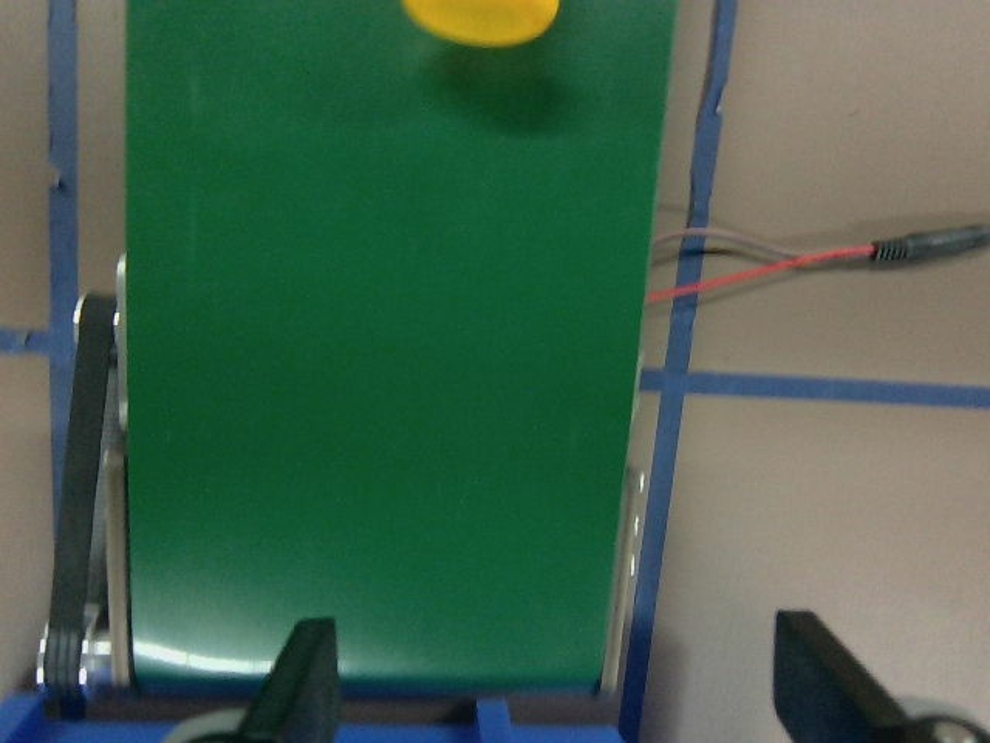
<question>Give me the fingertip distance to the yellow button. (in mm)</question>
<answer>Straight-line range from the fingertips to the yellow button: 148 millimeters.</answer>
